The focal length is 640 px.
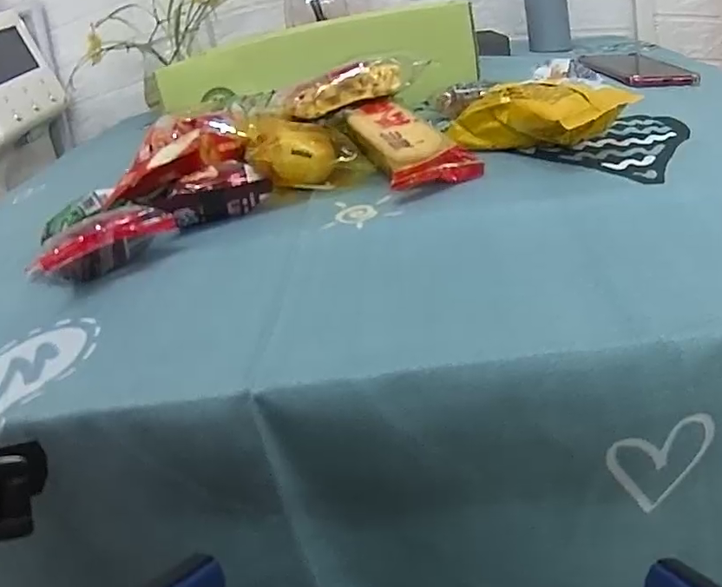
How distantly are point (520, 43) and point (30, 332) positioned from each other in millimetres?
843

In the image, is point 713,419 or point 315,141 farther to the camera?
point 315,141

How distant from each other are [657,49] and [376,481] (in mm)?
782

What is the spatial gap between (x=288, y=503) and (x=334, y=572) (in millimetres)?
43

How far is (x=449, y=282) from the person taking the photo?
10.26 inches

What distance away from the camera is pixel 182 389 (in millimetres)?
230

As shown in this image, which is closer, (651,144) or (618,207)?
(618,207)

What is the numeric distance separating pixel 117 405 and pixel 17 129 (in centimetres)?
85.5

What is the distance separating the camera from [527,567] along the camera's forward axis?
24.3cm

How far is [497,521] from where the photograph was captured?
0.23 m

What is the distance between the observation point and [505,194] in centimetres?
33.7

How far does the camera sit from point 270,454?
0.22 meters

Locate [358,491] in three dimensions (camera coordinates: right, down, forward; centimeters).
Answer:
(-0.1, 7.1, 22.8)

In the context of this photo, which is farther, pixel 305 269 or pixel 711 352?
pixel 305 269

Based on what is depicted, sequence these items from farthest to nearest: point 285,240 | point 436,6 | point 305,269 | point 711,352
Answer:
point 436,6
point 285,240
point 305,269
point 711,352

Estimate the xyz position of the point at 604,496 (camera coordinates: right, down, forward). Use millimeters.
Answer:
(91, 75, 223)

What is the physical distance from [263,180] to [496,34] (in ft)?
1.89

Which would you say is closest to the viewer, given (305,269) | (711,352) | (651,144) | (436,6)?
(711,352)

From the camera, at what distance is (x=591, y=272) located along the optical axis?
24.8cm

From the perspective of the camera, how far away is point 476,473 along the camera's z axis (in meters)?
0.22

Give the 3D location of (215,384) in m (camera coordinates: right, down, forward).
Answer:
(-0.053, 0.031, 0.228)

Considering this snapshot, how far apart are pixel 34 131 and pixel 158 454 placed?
93.2 centimetres

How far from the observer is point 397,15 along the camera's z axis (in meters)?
0.52
